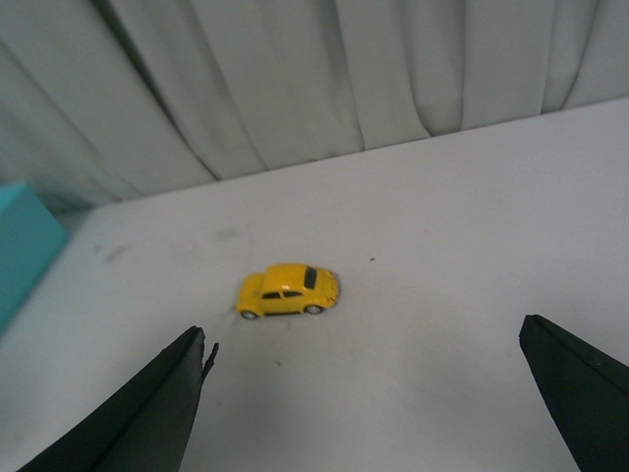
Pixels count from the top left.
Q: Need the toy at (287, 289)'s length. I need it in millimeters.
A: 102 millimetres
Q: Tell me the width of the toy at (287, 289) in the real world. I need it in millimeters.
A: 47 millimetres
